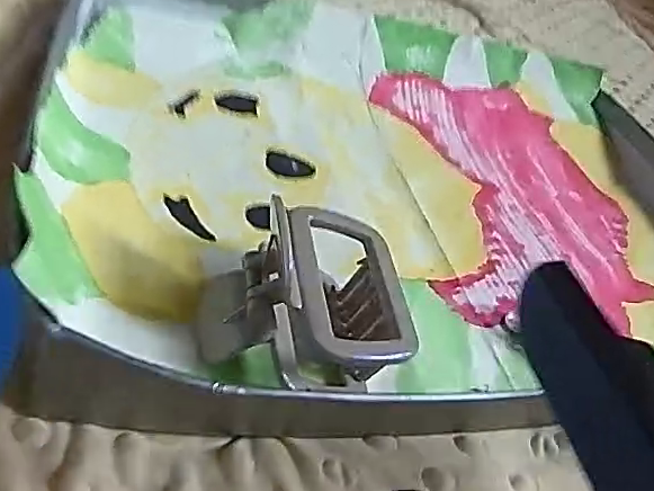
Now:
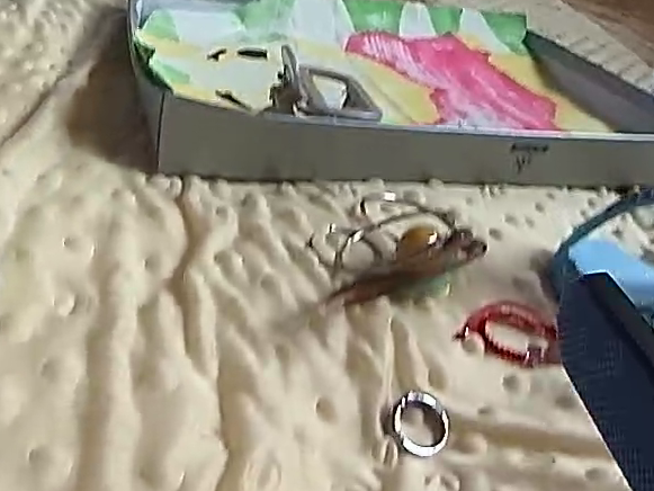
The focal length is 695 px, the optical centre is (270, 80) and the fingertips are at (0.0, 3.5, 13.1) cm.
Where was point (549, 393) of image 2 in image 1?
out of view
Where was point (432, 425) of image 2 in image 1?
out of view
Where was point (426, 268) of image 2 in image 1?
out of view
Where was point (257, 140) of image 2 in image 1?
[190, 403]
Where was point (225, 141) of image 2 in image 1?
[140, 397]
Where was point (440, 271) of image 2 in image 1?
out of view
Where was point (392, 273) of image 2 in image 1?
out of view
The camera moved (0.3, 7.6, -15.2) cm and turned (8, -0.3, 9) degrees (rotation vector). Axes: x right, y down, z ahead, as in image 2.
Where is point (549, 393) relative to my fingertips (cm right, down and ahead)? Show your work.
Match in image 1: out of view, so can't triangulate
Depth ≈ 20.1 cm
Right of the camera ≈ 9.3 cm
Down from the camera ≈ 10.4 cm
Offset = (right, down, depth) - fingertips = (9.3, 10.4, 20.1) - (0.0, 3.5, 13.1) = (9.3, 6.9, 7.0) cm
Would closing now pinch that exact spot? no
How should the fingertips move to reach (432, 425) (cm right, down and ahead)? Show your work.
Match in image 1: out of view, so can't triangulate
Depth ≈ 18.7 cm
Right of the camera ≈ 4.9 cm
Down from the camera ≈ 10.4 cm
Offset = (right, down, depth) - fingertips = (4.9, 10.4, 18.7) - (0.0, 3.5, 13.1) = (4.9, 6.9, 5.6) cm
Would closing now pinch that exact spot? no
